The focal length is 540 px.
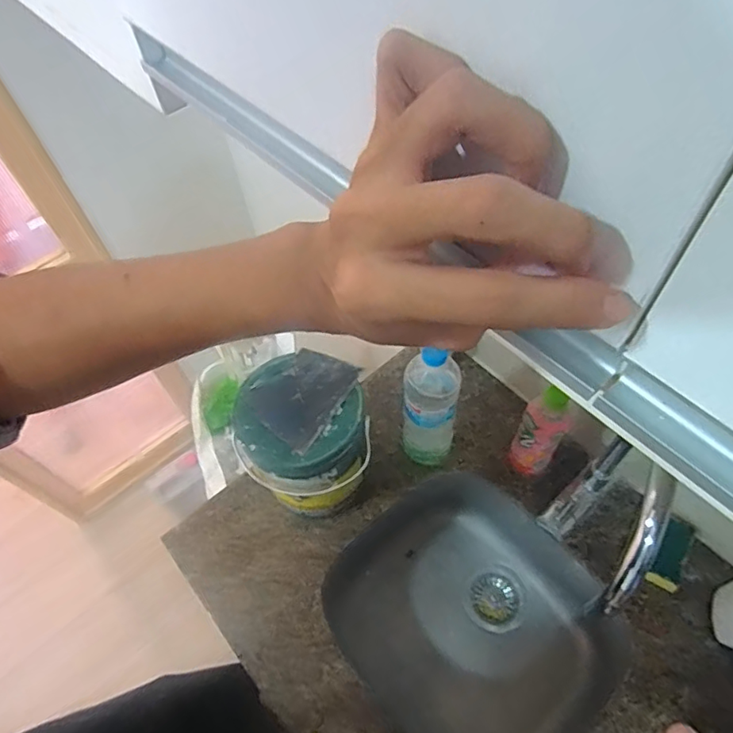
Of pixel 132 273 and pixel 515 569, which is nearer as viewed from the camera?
pixel 132 273

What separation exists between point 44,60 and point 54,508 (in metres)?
1.508

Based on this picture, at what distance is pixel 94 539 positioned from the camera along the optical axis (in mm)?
1911

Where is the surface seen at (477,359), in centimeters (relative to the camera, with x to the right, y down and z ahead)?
(20.7, -1.3, 99.7)

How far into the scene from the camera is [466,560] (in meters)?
1.044

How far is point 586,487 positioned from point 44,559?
1902mm

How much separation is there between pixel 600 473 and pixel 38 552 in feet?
6.449

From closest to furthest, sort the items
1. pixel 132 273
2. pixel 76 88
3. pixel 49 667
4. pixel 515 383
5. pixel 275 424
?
pixel 132 273 → pixel 275 424 → pixel 515 383 → pixel 76 88 → pixel 49 667

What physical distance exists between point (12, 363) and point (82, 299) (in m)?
0.052

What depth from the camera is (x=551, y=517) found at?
29.60 inches

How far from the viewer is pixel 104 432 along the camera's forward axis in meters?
2.176

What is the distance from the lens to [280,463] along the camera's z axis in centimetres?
69.1

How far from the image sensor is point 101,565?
6.065 ft

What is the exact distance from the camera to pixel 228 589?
81.6 centimetres

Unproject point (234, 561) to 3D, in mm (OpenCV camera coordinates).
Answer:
(-207, 305, 842)

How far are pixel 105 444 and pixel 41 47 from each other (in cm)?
146.1

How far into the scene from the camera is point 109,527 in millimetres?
1929

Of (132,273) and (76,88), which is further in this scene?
(76,88)

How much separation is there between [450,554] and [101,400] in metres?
1.772

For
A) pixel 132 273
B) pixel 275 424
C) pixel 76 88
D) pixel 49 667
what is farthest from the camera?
pixel 49 667

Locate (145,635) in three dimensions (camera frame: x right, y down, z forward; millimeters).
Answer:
(-676, 824, 1646)

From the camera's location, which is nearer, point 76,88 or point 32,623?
point 76,88

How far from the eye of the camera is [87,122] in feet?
4.443
